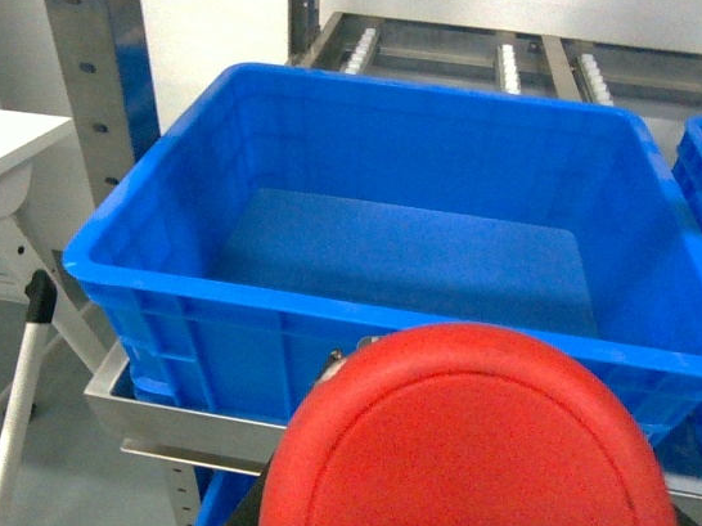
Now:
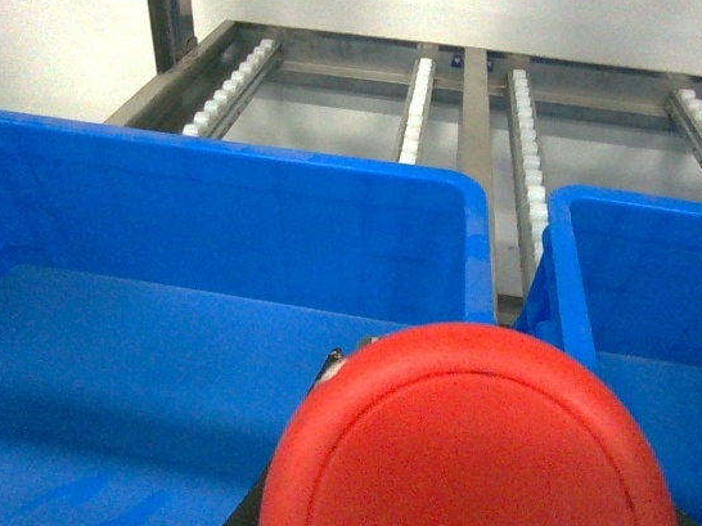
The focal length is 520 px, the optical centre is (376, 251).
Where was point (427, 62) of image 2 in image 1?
[509, 47]
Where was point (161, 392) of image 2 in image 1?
[397, 269]
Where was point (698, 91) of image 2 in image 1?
out of view
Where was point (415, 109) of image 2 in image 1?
[512, 85]
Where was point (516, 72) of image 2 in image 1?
[584, 56]
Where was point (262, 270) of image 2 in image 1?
[457, 186]
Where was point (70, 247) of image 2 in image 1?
[306, 172]
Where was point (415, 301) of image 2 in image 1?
[569, 208]
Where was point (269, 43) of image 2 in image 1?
[372, 31]
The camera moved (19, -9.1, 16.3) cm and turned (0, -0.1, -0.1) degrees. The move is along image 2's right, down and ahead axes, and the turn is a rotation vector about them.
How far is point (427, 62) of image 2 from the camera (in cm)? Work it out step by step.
Same point in image 1: (509, 47)
Lens distortion: small
Without the rotation = (509, 47) rotated by (0, 0.1, 0.1) degrees = (510, 47)
Disparity in x = 510 − 427 = 83 px
Pixels from centre = 510 − 376 = 134 px
Depth = (focal length × move right − pixels from centre × move ahead) ÷ disparity = (520 × 19 − 134 × 16.3) ÷ 83 = (9880 − 2184.2) ÷ 83 = 7695.8 ÷ 83 = 92.7 cm
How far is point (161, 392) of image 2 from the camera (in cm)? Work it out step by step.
Same point in image 1: (397, 269)
Lens distortion: small
Without the rotation = (397, 269) rotated by (0, 0.1, 0.1) degrees = (398, 269)
Disparity in x = 398 − 161 = 237 px
Pixels from centre = 398 − 376 = 22 px
Depth = (focal length × move right − pixels from centre × move ahead) ÷ disparity = (520 × 19 − 22 × 16.3) ÷ 237 = (9880 − 358.6) ÷ 237 = 9521.4 ÷ 237 = 40.2 cm
